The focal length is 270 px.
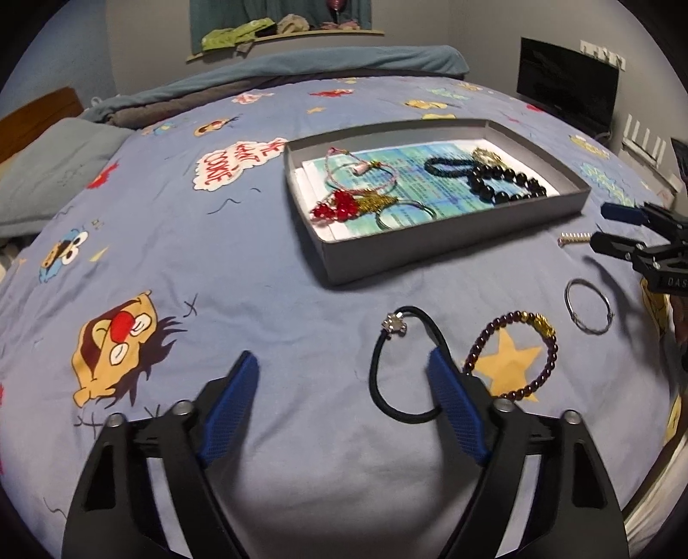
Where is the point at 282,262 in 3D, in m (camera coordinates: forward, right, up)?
(0.179, -0.043, 0.015)

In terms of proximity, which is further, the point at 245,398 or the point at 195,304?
the point at 195,304

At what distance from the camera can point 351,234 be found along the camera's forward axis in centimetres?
19.2

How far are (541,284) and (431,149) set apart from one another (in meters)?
0.217

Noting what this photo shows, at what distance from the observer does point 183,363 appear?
0.127 metres

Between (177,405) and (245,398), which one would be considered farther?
(245,398)

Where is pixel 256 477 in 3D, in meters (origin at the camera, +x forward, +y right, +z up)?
(0.088, -0.038, -0.084)

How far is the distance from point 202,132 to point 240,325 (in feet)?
1.789

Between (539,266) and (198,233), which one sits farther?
(198,233)

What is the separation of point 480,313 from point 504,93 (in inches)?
80.33

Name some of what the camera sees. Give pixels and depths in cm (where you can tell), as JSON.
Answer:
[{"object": "blue cartoon-print sheet", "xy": [257, 257], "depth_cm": 18.5}, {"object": "dark screen", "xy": [567, 81]}, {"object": "black hair tie", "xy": [397, 366]}]

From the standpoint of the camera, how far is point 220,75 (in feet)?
2.368

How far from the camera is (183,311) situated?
15.7 cm

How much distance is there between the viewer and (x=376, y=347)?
13.2 centimetres

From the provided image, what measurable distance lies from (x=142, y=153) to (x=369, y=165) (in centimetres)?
56.0

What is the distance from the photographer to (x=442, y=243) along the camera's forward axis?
162mm

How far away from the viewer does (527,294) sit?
144 millimetres

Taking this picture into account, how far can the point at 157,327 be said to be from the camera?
0.482ft
